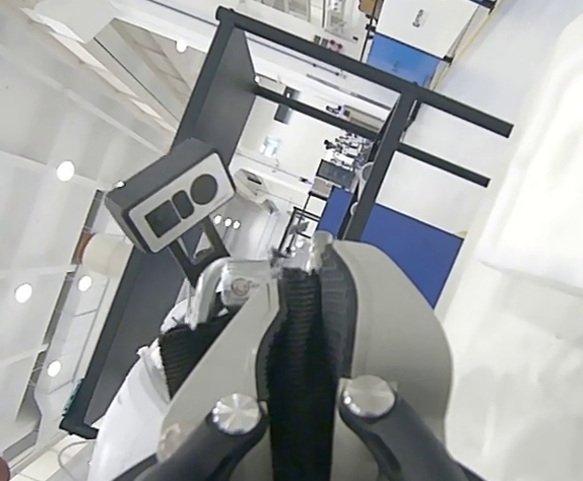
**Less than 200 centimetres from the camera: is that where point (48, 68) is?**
Nope

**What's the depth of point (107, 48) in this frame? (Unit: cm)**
441.9 centimetres, roughly.

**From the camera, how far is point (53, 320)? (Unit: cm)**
About 566.2 centimetres from the camera.

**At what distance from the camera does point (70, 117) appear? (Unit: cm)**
The depth is 484.6 centimetres.

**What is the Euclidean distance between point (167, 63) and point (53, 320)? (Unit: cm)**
It comes to 312.5 centimetres.

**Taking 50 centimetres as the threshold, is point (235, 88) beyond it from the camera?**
Yep

